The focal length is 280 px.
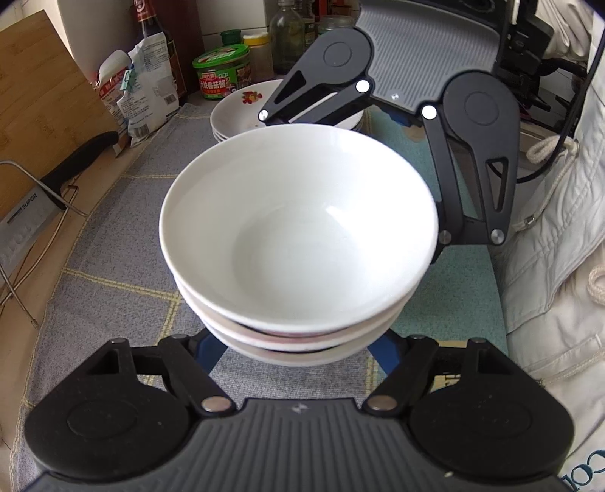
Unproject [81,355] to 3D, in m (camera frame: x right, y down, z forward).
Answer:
(-0.189, 0.087, 0.179)

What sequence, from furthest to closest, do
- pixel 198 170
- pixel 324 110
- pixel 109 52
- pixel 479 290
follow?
pixel 109 52 → pixel 479 290 → pixel 324 110 → pixel 198 170

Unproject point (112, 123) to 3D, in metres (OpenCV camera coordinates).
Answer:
(-0.258, -0.182, 0.296)

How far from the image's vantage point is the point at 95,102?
0.862 ft

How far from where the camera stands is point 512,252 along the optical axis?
21.5 centimetres

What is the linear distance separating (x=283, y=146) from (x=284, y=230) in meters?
0.043

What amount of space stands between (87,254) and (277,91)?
9.96 inches

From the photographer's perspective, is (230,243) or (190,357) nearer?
(190,357)

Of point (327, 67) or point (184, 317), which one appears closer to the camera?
point (327, 67)

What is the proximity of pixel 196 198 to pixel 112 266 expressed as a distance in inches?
7.20

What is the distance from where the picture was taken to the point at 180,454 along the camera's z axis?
0.041 meters

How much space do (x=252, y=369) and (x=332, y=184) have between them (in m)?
0.129

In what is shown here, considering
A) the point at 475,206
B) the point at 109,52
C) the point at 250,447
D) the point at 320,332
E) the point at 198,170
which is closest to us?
the point at 250,447

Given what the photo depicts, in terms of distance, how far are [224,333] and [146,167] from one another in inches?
12.91

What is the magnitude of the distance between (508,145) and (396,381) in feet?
0.376

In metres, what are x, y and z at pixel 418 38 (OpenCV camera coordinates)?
(0.062, -0.112, 0.104)

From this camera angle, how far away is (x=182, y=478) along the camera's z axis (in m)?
0.035

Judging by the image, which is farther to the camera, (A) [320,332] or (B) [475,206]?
(B) [475,206]

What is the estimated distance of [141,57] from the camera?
0.976ft

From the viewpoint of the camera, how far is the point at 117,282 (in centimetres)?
22.3

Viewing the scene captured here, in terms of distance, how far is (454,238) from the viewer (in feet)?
0.398

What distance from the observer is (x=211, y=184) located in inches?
4.92

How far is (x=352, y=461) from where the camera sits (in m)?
0.040
